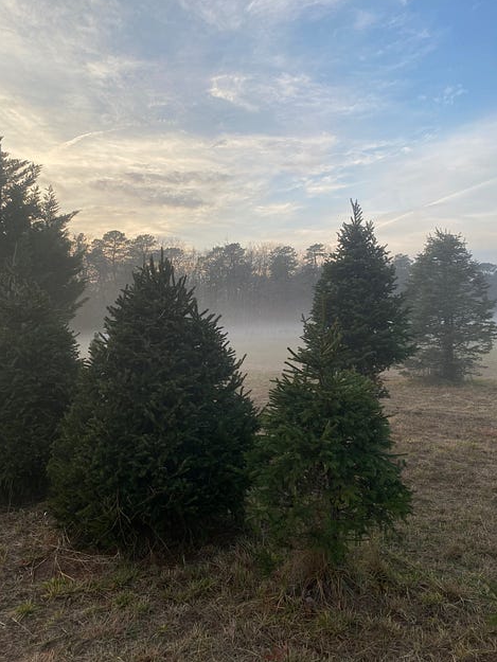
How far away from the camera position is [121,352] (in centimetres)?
491

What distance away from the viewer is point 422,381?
20968 mm

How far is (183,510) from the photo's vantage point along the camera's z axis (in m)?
4.32

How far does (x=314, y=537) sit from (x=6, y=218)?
14.9 metres

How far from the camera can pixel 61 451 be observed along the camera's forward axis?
5083 mm

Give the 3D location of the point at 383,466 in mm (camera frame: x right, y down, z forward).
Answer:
(1232, 1241, 3720)

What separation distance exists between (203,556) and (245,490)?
84 cm

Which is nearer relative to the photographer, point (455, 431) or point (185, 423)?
point (185, 423)

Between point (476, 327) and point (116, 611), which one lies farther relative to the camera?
point (476, 327)

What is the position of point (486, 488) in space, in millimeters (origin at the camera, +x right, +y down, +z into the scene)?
(4157, 2753, 7088)

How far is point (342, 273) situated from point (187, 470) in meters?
7.86

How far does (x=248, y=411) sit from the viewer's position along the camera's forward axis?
532cm

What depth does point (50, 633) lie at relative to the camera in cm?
350

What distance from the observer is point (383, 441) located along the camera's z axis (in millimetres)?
3995

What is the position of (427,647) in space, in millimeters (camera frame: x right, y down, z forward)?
(1440, 2548, 3274)

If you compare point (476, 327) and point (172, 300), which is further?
point (476, 327)

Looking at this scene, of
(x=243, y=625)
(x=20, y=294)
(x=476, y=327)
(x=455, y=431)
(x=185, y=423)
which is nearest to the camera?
(x=243, y=625)

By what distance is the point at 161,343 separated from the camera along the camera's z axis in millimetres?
4955

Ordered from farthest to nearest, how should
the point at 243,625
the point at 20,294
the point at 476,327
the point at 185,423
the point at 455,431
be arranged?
1. the point at 476,327
2. the point at 455,431
3. the point at 20,294
4. the point at 185,423
5. the point at 243,625

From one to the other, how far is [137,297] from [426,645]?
4.53 meters

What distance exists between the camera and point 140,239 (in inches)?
2301

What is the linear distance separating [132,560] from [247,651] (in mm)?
1812

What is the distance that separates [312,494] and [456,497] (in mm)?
4150
